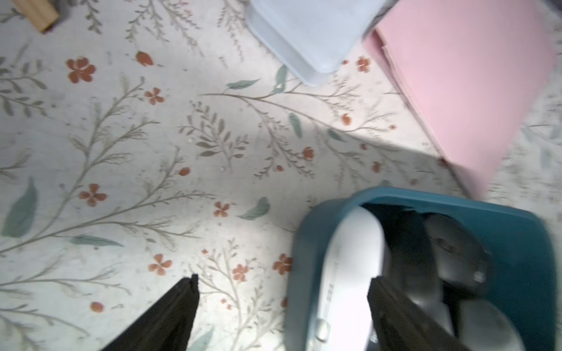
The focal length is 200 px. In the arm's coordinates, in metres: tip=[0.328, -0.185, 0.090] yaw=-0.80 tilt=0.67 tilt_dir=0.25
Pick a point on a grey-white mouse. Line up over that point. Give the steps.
Grey-white mouse: at (463, 259)
Going straight down, the gripper lands at: (249, 251)
Error right in the picture ~ 0.166 m
Error up in the picture ~ -0.009 m
Picture right, in the arm's axes = (cos(yaw), sin(yaw)) = (cos(-0.80), sin(-0.80)) = (0.697, -0.717)
Picture up, in the arm's axes = (-sin(yaw), cos(yaw)) = (0.717, 0.697)
Move = error right * picture right + error up * picture up = 0.166 * (0.697, -0.717) + (-0.009) * (0.717, 0.697) = (0.109, -0.125) m
Goal = tip + move = (0.328, -0.185) + (0.109, -0.125) = (0.437, -0.310) m
Distance to move = sqrt(0.109**2 + (-0.125)**2) = 0.166 m
Lined up before moving (within 0.02 m)? 0.166 >= 0.02, so no
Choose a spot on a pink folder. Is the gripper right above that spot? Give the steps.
Pink folder: at (467, 56)
Going straight down, the gripper lands at: (249, 251)
Error right in the picture ~ 0.254 m
Error up in the picture ~ 0.195 m
Picture right, in the arm's axes = (cos(yaw), sin(yaw)) = (cos(-0.80), sin(-0.80)) = (0.697, -0.717)
Picture up, in the arm's axes = (-sin(yaw), cos(yaw)) = (0.717, 0.697)
Move = error right * picture right + error up * picture up = 0.254 * (0.697, -0.717) + 0.195 * (0.717, 0.697) = (0.317, -0.046) m
Goal = tip + move = (0.328, -0.185) + (0.317, -0.046) = (0.645, -0.231) m
Distance to move = sqrt(0.317**2 + (-0.046)**2) = 0.320 m
Lined up (within 0.02 m)? 0.320 >= 0.02, so no
